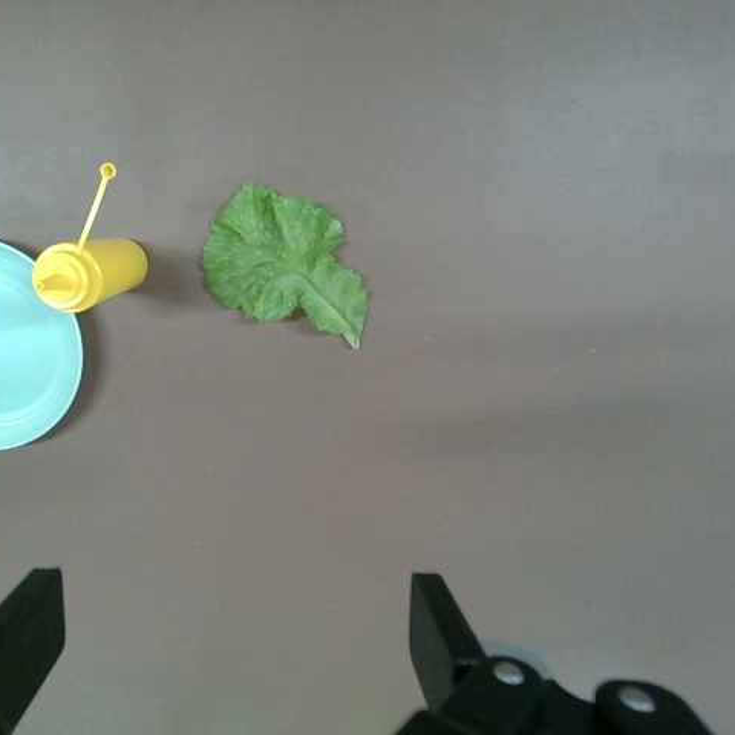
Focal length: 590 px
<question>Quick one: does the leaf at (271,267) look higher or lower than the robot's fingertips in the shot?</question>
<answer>higher</answer>
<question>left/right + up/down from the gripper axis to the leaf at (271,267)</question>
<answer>0.6 cm to the right, 10.8 cm up</answer>
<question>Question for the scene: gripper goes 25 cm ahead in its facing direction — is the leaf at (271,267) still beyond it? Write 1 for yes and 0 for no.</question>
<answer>1</answer>
